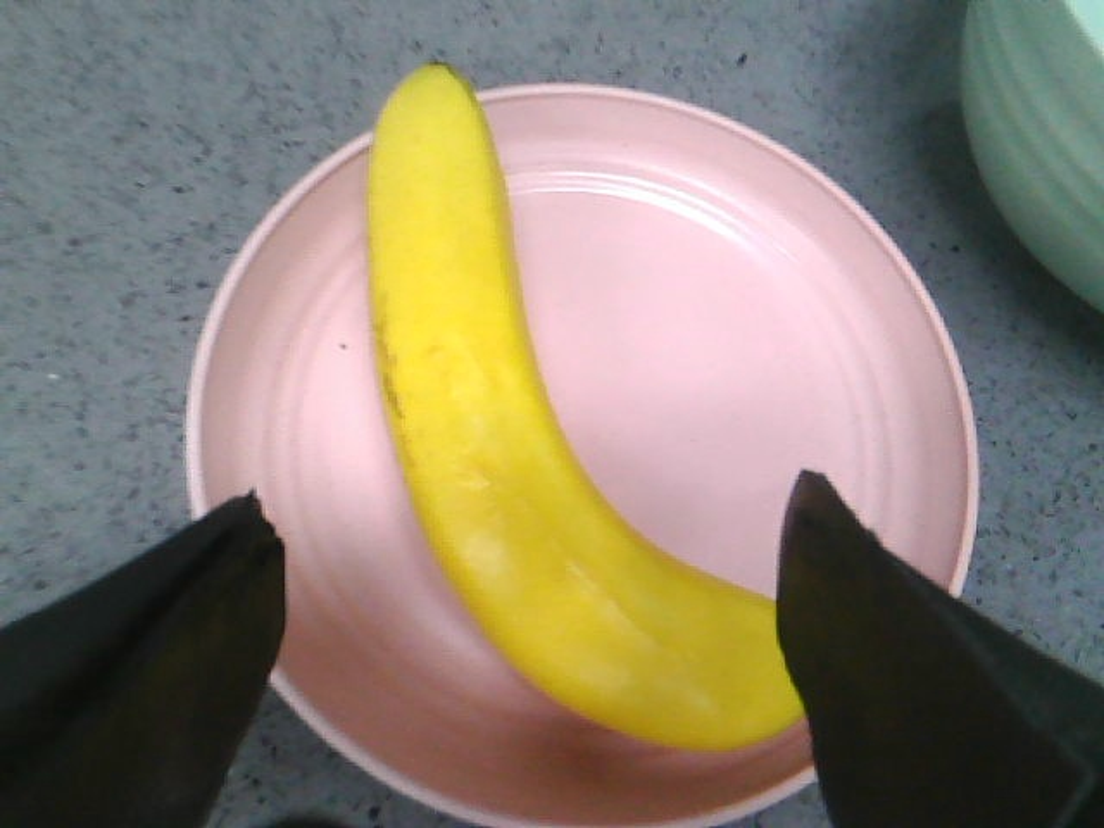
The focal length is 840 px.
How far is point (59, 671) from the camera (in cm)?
6.9
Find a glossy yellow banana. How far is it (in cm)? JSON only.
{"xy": [661, 651], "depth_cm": 17.4}
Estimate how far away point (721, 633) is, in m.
0.178
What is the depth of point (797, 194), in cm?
25.0
